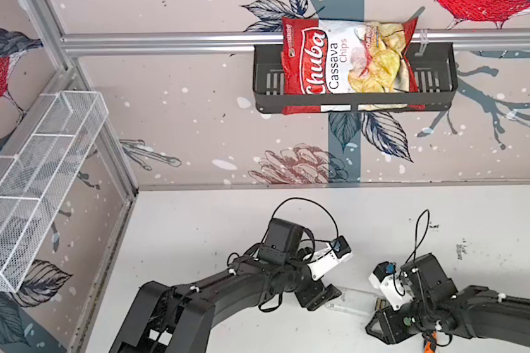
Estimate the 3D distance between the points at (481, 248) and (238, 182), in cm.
66.1
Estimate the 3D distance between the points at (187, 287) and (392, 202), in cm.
78.8
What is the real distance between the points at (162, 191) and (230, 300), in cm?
74.5
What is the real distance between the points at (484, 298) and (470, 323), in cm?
4.2
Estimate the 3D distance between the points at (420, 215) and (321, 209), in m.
0.169
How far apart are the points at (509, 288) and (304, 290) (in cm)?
49.6
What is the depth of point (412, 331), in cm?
83.4
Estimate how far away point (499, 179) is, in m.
1.277
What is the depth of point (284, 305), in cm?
86.6
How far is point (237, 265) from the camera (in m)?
0.715
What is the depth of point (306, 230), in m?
0.819
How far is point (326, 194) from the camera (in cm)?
127.3
